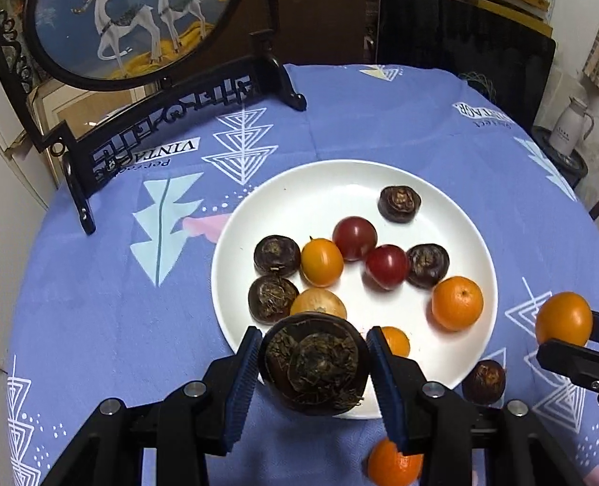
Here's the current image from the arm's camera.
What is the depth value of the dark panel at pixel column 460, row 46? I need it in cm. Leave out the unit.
129.4
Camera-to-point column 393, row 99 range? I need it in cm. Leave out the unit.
46.7
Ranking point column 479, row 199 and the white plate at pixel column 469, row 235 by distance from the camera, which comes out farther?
point column 479, row 199
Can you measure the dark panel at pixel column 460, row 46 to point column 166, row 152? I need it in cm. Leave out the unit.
183.7
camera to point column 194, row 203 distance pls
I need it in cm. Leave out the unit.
33.1
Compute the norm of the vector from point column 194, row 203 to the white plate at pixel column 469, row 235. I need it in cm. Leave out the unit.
30.7
